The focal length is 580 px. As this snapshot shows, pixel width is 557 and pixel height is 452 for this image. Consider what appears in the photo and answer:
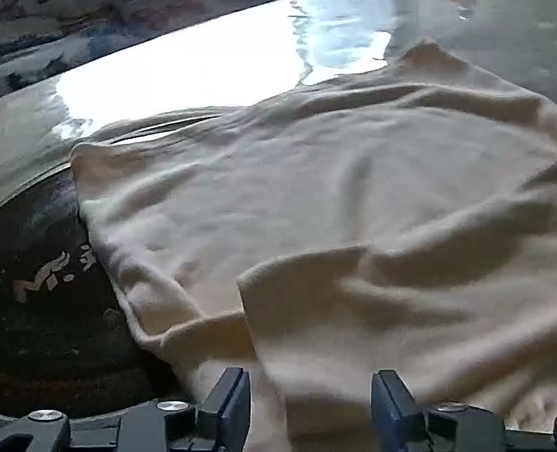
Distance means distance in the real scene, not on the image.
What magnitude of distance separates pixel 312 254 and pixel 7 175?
27.6cm

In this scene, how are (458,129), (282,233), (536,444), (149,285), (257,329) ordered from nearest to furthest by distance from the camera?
(536,444)
(257,329)
(149,285)
(282,233)
(458,129)

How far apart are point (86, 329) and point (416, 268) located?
0.493 feet

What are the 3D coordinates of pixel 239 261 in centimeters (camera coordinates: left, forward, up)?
(1.8, 27.0, -1.7)

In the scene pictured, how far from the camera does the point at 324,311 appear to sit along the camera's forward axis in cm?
21.4

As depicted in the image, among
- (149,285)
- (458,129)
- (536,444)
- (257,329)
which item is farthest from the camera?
(458,129)

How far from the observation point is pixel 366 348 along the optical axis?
0.640 feet

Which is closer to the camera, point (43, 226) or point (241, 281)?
point (241, 281)

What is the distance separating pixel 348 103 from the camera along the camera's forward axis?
379 mm

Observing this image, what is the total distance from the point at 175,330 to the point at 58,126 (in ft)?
1.00

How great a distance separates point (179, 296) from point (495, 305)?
5.02 inches

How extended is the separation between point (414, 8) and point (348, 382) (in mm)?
501

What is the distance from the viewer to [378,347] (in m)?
0.20

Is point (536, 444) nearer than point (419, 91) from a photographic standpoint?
Yes

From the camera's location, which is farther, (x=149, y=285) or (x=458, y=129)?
(x=458, y=129)

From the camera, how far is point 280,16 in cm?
59.9

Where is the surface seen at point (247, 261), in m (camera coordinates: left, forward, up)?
(0.014, 0.269, -0.017)

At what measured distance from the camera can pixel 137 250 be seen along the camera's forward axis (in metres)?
0.27

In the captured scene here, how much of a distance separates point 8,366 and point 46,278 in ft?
0.20

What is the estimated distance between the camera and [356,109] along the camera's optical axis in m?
0.37

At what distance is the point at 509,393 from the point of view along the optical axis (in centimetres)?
16.7

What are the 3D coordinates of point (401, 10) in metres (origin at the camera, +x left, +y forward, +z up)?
(-0.126, 0.569, 0.227)

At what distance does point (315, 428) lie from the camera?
169 millimetres
